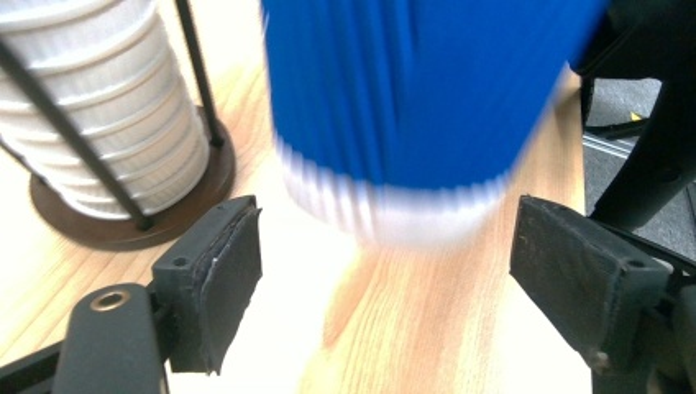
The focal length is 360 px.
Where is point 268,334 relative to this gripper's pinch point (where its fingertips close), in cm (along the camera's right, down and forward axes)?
(-4.8, 5.9, 5.8)

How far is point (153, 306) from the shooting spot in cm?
6.5

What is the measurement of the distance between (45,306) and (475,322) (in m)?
0.21

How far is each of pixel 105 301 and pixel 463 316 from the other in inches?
6.56

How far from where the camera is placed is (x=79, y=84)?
122 mm

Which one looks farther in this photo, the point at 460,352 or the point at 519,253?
the point at 460,352

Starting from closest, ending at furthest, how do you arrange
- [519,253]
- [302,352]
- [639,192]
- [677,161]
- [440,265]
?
[519,253] < [302,352] < [440,265] < [677,161] < [639,192]

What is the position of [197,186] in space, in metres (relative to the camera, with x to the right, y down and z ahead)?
(-0.085, -0.006, 0.200)

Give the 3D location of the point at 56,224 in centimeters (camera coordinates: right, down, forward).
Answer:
(-14.9, 1.4, 18.1)

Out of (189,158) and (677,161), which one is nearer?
(189,158)

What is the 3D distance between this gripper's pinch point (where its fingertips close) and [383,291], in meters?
0.09

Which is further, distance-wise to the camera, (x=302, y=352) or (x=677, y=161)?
(x=677, y=161)

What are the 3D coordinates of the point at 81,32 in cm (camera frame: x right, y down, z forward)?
(-8.5, -5.3, 11.2)

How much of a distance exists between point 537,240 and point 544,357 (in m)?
0.12

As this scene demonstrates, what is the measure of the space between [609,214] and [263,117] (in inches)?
16.71

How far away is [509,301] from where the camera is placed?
0.632 feet

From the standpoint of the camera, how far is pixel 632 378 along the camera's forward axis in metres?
0.07

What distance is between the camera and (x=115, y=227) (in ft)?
0.60

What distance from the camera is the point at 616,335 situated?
0.217ft

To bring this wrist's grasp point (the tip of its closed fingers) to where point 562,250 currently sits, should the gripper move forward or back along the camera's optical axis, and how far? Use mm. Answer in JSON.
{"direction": "back", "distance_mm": 35}

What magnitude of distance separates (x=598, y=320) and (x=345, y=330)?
125 mm

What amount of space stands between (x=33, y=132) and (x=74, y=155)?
0.01m

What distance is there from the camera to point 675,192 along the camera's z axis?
0.38 metres

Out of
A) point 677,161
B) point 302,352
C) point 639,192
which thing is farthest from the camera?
point 639,192

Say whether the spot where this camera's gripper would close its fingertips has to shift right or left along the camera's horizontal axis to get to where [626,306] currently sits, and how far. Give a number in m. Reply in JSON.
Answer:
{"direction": "right", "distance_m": 0.041}

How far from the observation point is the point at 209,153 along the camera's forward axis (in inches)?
8.36

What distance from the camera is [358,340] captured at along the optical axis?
0.17 metres
